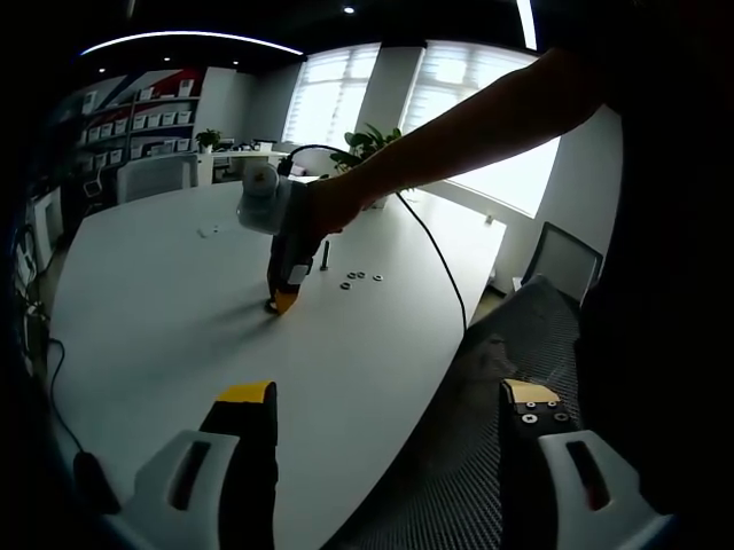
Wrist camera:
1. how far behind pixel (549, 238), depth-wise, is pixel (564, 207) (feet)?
roughly 2.3 ft
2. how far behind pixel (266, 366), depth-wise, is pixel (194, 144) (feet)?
roughly 8.8 ft
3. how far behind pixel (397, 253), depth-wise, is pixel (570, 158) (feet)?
roughly 2.9 ft
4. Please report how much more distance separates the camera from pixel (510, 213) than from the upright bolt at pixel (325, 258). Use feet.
roughly 5.2 ft
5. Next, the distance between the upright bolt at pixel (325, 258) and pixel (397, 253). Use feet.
roughly 0.8 ft
